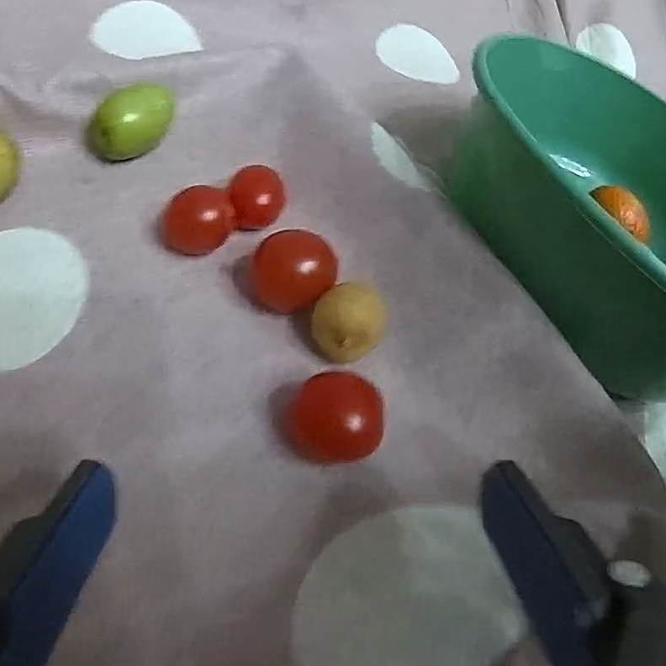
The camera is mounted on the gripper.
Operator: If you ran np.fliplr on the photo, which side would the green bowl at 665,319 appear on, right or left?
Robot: left
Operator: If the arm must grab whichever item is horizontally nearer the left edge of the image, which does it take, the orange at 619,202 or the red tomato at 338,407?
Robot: the red tomato
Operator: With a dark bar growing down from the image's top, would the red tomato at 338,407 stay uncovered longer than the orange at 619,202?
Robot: yes
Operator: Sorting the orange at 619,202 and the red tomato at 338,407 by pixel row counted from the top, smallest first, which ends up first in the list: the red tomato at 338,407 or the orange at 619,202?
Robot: the orange
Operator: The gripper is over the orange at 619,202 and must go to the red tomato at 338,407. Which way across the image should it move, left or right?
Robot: left
